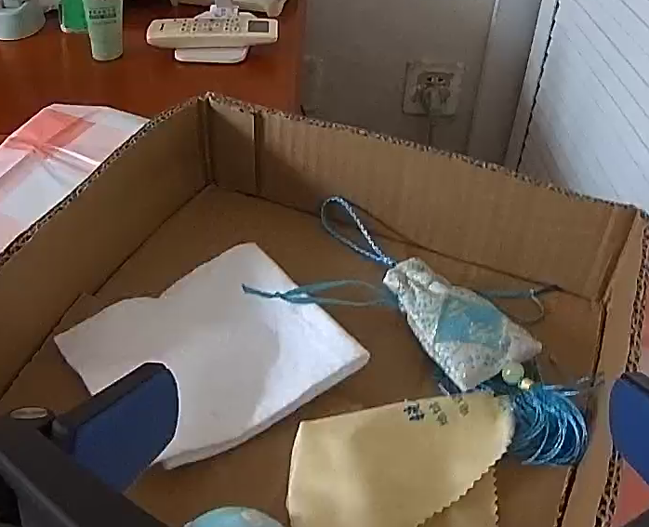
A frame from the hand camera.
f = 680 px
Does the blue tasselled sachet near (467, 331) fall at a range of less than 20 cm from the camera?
No

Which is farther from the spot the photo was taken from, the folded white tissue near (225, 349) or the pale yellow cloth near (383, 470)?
The folded white tissue

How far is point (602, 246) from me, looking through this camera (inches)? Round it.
13 in

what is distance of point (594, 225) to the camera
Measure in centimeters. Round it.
33 cm

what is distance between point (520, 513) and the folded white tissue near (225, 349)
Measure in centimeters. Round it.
14 cm

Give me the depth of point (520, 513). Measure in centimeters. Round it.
25 cm

